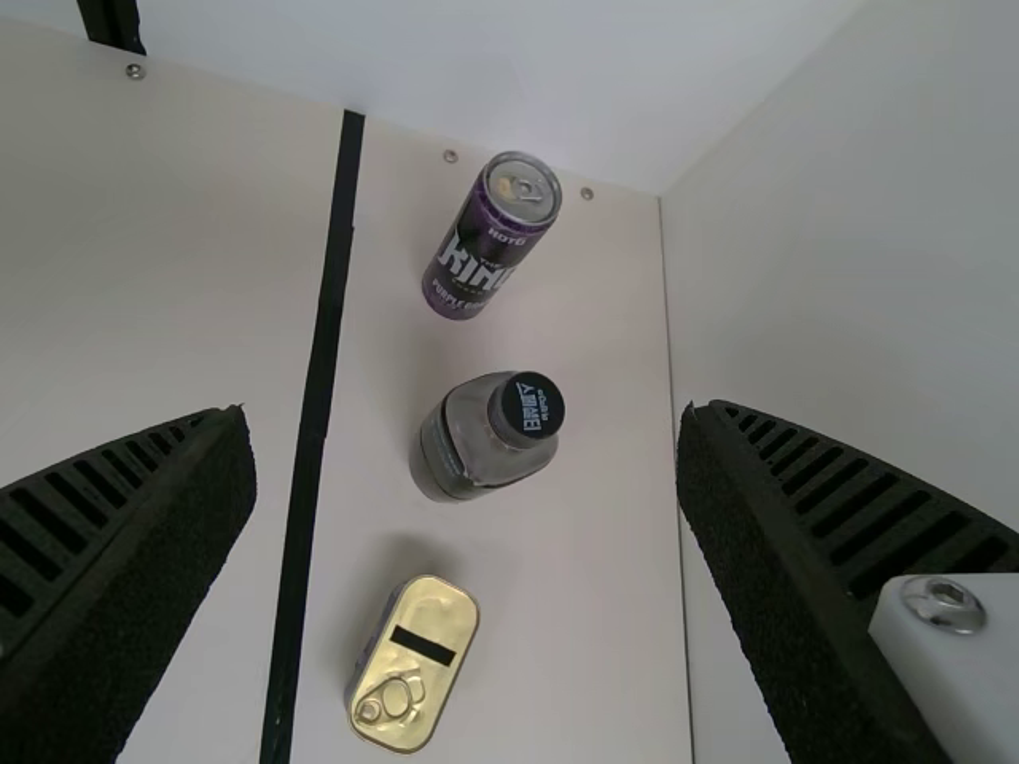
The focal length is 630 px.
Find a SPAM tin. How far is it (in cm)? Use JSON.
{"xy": [414, 662], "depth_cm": 38.8}
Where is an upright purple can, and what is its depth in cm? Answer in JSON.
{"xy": [478, 255], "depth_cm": 42.8}
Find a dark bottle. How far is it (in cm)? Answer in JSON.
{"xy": [472, 448], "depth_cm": 35.8}
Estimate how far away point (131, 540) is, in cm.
7.8
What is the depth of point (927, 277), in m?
0.36
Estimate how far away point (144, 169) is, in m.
0.46
